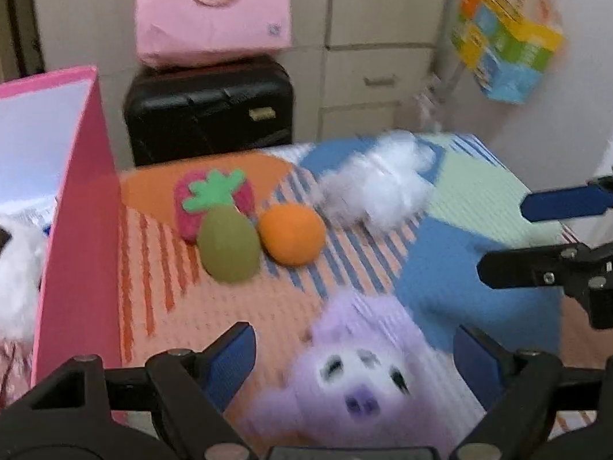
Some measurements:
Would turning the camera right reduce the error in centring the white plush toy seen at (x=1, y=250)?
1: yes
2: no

2

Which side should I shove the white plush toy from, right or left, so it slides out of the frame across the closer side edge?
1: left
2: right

2

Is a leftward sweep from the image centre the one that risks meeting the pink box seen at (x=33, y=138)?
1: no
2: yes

2

